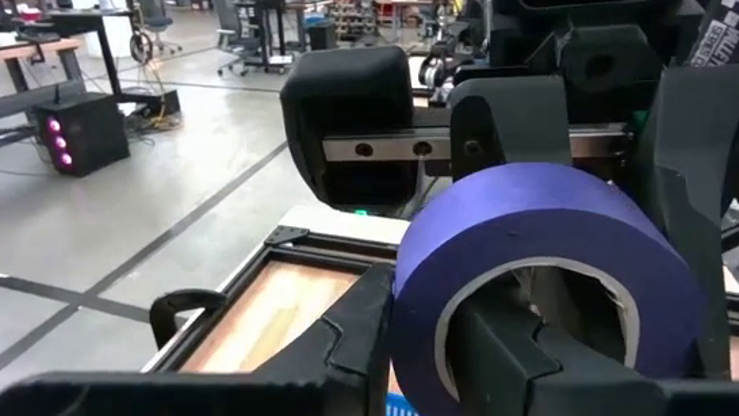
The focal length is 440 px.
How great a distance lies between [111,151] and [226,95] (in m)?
1.90

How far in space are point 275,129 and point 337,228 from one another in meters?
3.56

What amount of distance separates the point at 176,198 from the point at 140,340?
4.563 ft

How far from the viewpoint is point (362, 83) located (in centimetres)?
13.6

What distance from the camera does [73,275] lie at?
2218 millimetres

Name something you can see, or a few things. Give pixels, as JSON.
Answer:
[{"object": "purple tape roll", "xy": [544, 287]}]

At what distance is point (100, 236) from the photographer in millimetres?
2557

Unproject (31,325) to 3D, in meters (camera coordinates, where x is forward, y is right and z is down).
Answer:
(1.905, -1.468, 0.513)

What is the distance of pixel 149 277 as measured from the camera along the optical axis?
219.7cm

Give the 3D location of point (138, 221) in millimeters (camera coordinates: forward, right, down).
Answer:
(2719, -1423, 84)

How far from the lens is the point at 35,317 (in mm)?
1951

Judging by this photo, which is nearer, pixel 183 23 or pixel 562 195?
pixel 562 195

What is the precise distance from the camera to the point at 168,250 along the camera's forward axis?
7.973 feet

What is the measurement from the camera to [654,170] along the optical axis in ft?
0.34

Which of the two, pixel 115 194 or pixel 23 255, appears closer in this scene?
pixel 23 255

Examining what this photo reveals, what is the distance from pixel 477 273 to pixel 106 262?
2.67m

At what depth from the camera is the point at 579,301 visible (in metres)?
0.10

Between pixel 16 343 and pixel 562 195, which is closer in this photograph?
pixel 562 195
